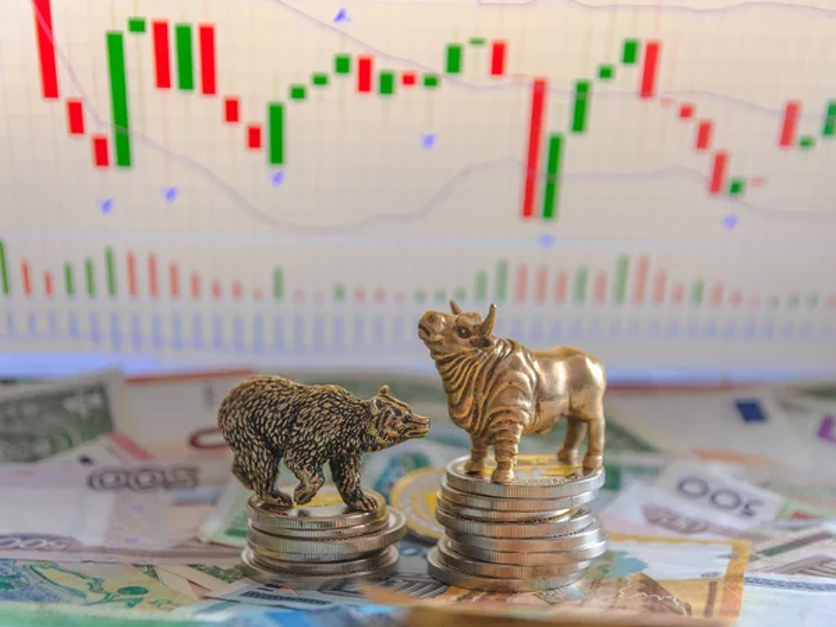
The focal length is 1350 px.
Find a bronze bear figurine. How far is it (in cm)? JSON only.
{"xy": [310, 436], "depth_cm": 19.8}
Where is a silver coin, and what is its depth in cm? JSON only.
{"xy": [530, 556], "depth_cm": 19.6}
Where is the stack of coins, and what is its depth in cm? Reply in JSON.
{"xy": [517, 527], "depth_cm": 19.6}
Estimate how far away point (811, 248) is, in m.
0.258
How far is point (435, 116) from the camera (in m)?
0.243
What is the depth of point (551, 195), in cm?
25.0
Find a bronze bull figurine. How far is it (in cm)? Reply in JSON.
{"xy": [513, 390], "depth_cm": 19.7}
